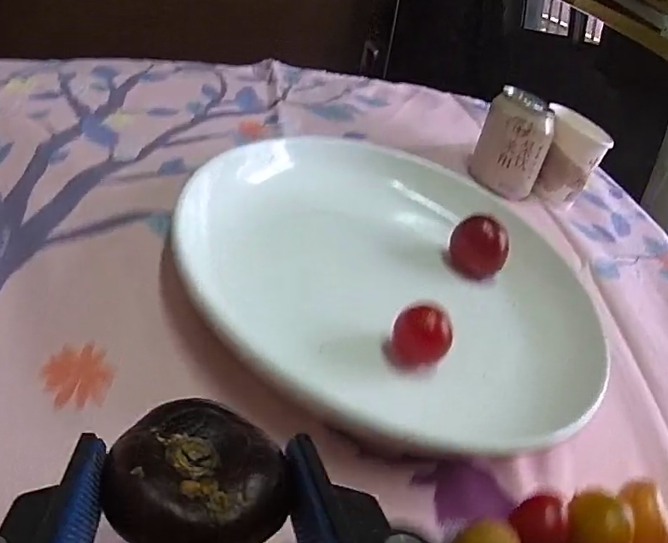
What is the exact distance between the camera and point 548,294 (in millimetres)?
329

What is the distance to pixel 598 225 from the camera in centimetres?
48.4

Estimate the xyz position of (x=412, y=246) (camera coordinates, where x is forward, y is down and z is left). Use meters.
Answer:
(0.344, -0.017, -0.052)

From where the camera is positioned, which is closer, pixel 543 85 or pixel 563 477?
pixel 563 477

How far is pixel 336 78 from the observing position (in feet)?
1.956

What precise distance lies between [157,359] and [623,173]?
157.7cm

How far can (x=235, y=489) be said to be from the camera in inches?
3.79

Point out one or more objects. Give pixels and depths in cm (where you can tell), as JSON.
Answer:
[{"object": "pink drink can", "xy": [514, 142], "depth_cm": 44.3}, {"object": "dark brown water chestnut", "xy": [195, 479]}, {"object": "white plate", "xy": [287, 236], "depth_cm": 31.0}, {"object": "paper cup", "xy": [577, 154], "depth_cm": 45.4}]

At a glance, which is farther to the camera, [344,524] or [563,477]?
[563,477]

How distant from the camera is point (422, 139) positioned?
51.7 centimetres

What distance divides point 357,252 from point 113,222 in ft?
0.480

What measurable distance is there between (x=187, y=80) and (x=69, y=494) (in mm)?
464

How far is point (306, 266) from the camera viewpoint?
0.294 metres

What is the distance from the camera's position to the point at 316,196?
346mm

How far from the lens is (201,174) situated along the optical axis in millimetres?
284

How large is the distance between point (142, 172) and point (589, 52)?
128.2 centimetres

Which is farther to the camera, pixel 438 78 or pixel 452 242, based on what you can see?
pixel 438 78

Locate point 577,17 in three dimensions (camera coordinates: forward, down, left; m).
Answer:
(1.114, -0.630, -0.654)
